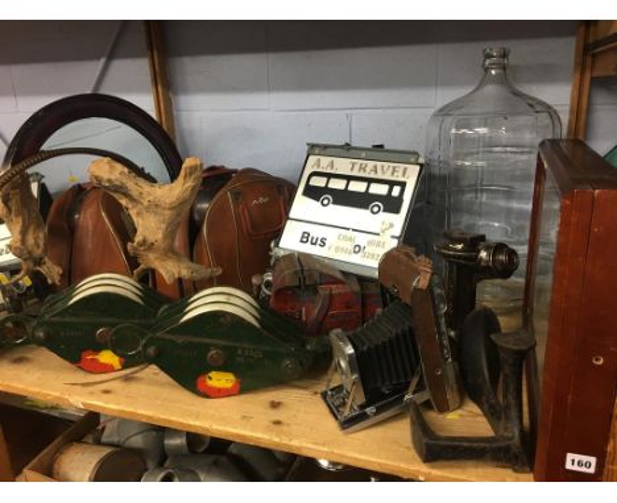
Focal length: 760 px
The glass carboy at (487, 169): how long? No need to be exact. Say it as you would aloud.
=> Fifty-two centimetres
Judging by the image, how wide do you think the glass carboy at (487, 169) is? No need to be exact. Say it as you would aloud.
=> Twenty-two centimetres
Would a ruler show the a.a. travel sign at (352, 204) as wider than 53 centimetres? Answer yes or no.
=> No
